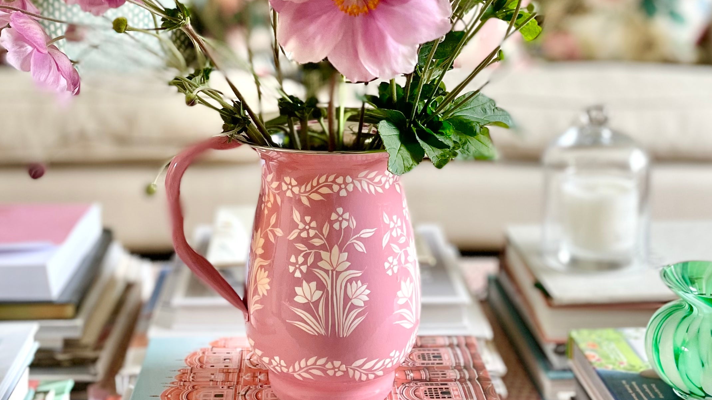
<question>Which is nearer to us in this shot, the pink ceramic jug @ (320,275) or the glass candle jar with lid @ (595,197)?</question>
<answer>the pink ceramic jug</answer>
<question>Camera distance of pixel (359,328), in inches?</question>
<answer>40.2 in</answer>
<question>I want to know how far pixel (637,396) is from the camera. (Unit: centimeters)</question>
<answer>107.4 cm</answer>
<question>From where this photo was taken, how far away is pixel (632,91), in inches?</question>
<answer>95.1 in</answer>
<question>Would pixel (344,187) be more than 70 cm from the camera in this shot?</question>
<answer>yes</answer>
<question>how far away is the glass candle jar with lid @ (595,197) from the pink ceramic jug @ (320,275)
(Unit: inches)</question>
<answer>18.9 in</answer>
